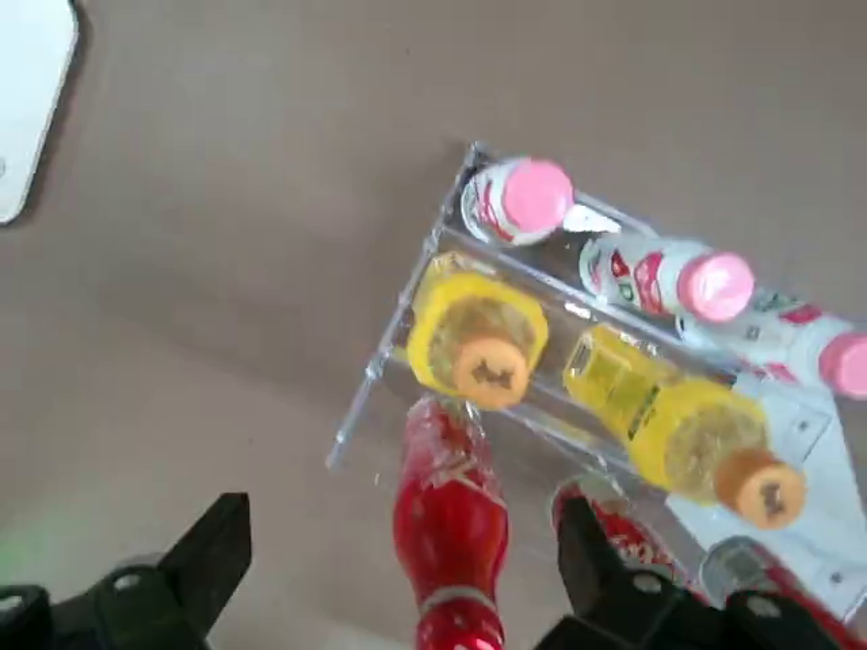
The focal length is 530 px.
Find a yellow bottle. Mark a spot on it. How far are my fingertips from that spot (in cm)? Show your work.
Where the fingertips would meet: at (408, 503), depth ≈ 15.6 cm
Yellow bottle: at (694, 436), depth ≈ 25.1 cm
Ahead = object depth − fingertip depth = 25.1 − 15.6 = 9.5 cm
Right of the fingertips ≈ 13.2 cm
Down from the fingertips ≈ -0.1 cm
Total distance = √(ahead² + right² + down²) = √(9.5² + 13.2² + (-0.1)²) = 16.3 cm
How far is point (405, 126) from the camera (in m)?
0.479
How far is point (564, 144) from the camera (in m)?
0.483
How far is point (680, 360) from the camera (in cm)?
51.9
